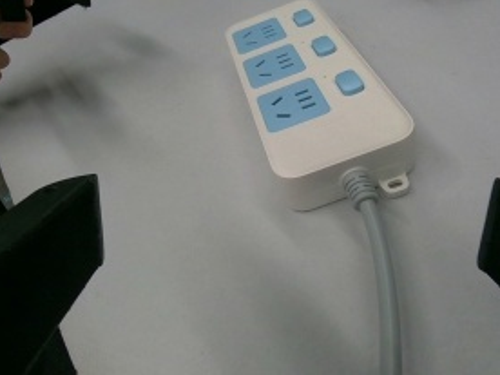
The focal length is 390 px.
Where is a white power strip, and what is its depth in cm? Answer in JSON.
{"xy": [334, 122], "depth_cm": 19.4}
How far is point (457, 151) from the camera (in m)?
0.197
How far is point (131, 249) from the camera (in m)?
0.217
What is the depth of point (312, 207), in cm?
19.5
